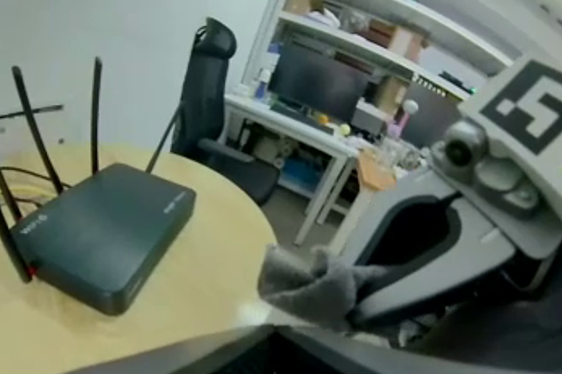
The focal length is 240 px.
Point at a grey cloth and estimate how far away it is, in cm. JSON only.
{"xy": [319, 293], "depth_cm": 11.9}
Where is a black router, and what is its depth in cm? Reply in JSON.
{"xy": [99, 238], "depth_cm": 26.2}
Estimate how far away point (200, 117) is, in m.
1.141
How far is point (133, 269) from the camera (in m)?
0.249
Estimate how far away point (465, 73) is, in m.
1.869
